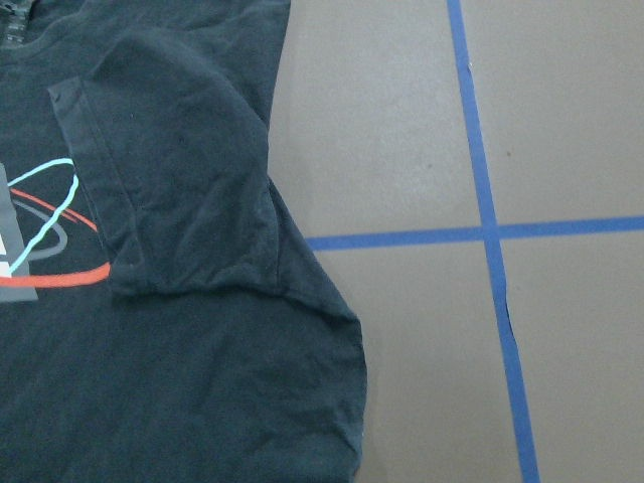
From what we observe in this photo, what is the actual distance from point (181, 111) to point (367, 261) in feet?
0.575

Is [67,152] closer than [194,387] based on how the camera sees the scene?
No

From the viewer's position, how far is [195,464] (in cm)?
26.6

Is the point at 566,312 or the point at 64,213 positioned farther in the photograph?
the point at 64,213

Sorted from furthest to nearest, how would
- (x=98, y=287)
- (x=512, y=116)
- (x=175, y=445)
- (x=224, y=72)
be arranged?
(x=224, y=72), (x=512, y=116), (x=98, y=287), (x=175, y=445)

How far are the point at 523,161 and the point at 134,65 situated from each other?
0.297 meters

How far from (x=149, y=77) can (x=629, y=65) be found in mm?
355

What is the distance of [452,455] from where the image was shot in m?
0.262

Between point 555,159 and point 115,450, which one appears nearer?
point 115,450

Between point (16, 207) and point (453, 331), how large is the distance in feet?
1.011

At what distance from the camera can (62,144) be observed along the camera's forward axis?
0.343 metres

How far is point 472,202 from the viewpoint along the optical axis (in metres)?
0.308

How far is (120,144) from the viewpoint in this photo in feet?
1.109

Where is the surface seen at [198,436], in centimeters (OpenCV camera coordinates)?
(-7.2, 11.4, 27.1)

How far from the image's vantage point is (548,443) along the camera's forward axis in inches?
10.26

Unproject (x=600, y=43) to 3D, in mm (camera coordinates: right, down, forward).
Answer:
(205, -145, 342)

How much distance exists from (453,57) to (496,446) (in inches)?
10.45

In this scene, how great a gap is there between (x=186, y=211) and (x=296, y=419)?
14.9 cm

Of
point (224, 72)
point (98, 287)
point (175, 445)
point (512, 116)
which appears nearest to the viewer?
point (175, 445)

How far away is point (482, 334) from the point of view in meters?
0.281

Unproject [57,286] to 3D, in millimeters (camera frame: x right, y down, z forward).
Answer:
(-175, 30, 306)

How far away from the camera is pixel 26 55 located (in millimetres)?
367

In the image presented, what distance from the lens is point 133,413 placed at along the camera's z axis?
27.7cm
